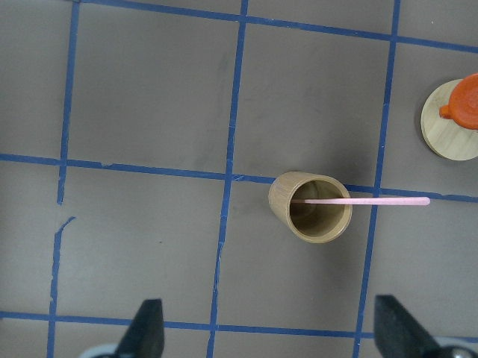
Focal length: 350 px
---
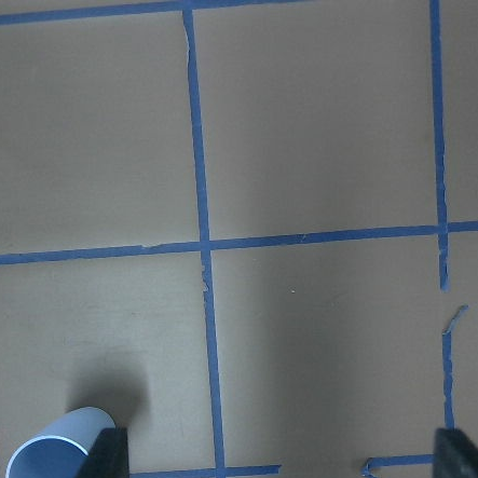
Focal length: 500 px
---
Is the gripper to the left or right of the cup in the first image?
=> left
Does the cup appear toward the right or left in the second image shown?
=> left
